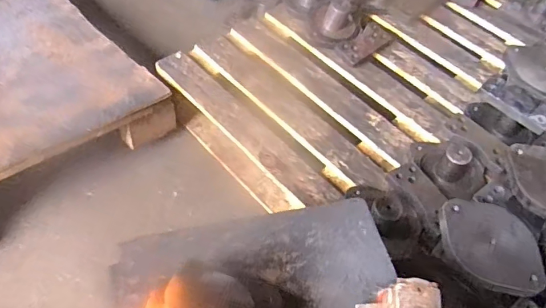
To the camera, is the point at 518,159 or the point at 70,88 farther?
the point at 70,88

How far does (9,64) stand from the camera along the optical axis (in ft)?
3.424

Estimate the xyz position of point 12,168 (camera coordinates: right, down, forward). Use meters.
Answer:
(-0.486, 0.028, 0.849)

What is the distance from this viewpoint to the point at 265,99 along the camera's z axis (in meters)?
1.018

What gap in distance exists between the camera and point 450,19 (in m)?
1.224

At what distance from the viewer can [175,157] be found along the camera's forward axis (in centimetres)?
105.5

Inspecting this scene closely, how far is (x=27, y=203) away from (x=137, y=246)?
46.6 centimetres

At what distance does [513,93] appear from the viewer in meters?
0.909

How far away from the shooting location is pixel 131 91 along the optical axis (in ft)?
3.230

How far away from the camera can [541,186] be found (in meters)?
0.762

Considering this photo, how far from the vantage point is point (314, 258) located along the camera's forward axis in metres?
0.616

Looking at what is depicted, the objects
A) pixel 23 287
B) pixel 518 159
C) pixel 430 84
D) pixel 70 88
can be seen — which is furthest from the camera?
pixel 430 84

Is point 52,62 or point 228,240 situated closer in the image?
point 228,240

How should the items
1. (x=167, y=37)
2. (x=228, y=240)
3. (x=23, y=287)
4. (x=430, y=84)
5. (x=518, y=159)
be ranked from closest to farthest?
(x=228, y=240) < (x=518, y=159) < (x=23, y=287) < (x=430, y=84) < (x=167, y=37)

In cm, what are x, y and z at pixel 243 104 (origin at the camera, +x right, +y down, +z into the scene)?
(-6.5, -10.9, 100.1)

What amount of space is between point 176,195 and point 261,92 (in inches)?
11.74

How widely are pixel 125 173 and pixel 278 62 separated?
0.440 metres

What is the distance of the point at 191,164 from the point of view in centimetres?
105.8

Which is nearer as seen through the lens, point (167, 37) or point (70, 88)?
point (70, 88)

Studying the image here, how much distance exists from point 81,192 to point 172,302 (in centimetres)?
65.1

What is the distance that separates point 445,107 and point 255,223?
62.7 centimetres

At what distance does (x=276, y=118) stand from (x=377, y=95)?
24.8 cm

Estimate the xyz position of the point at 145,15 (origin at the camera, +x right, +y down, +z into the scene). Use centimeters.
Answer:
(-40.8, -44.2, 145.8)
